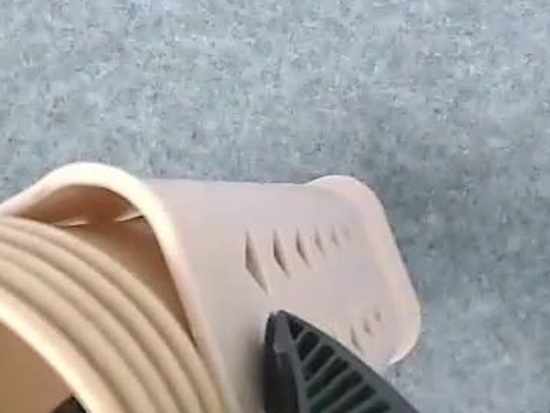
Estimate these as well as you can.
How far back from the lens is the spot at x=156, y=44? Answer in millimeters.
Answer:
It's roughly 376 mm from the lens.
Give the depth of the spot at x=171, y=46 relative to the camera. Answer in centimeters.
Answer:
Roughly 37.5 cm from the viewpoint.
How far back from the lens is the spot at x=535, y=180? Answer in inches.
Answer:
About 13.4 in from the camera.
